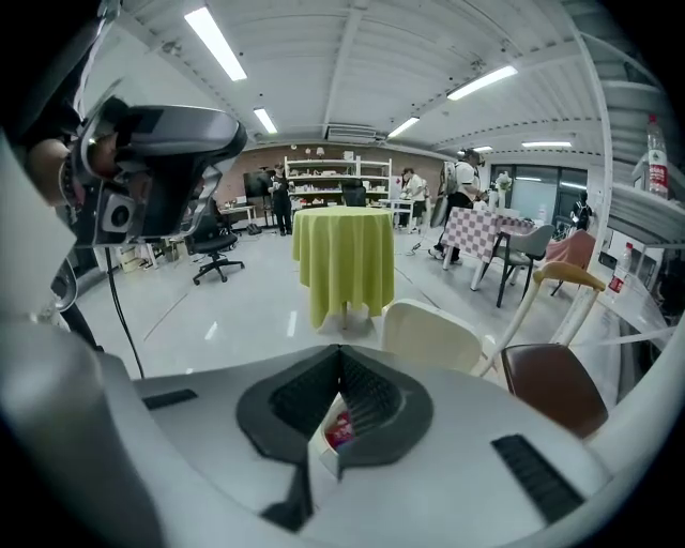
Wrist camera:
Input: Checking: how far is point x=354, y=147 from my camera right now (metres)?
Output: 4.04 m
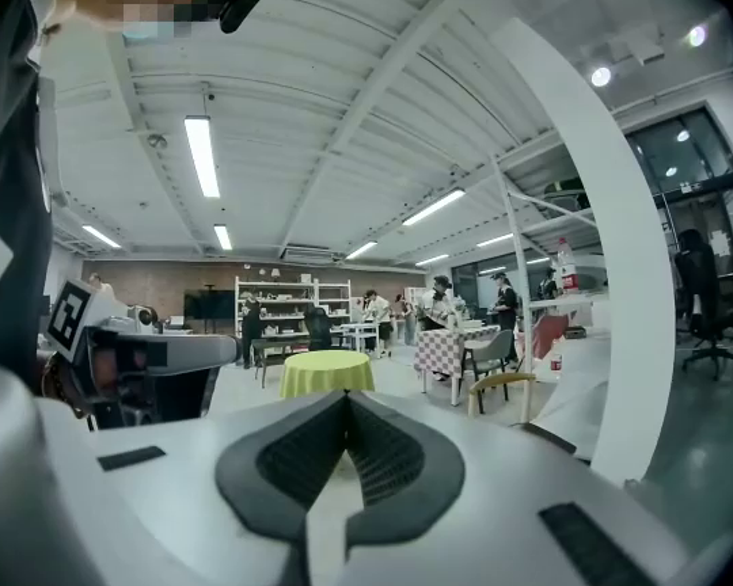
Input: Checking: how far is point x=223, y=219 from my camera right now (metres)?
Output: 3.08 m
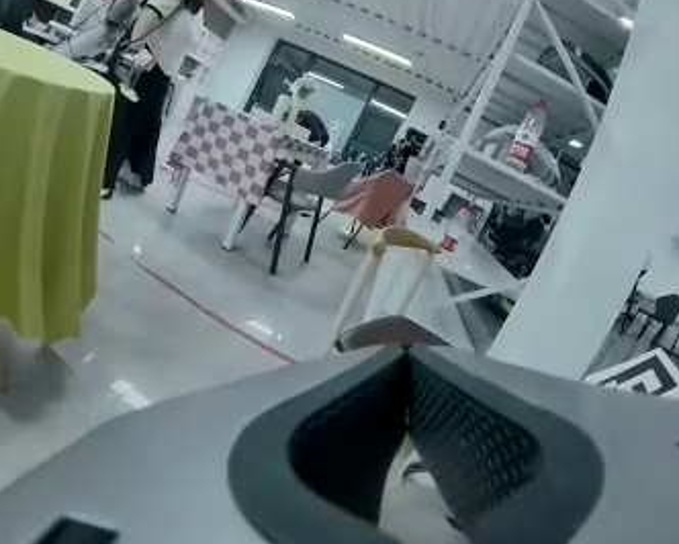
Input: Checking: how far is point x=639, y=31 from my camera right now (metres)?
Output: 0.57 m
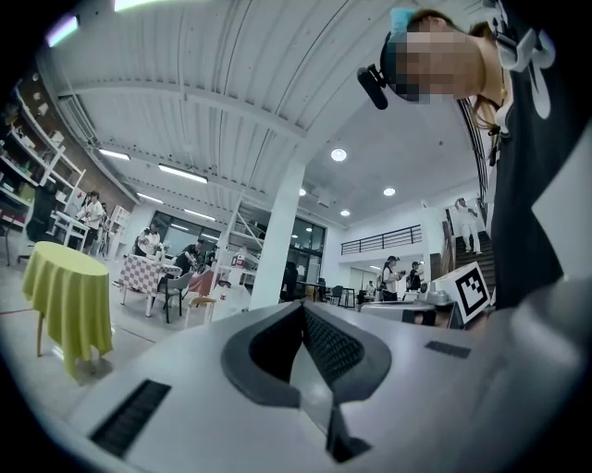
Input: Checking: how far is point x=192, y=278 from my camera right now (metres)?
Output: 2.56 m
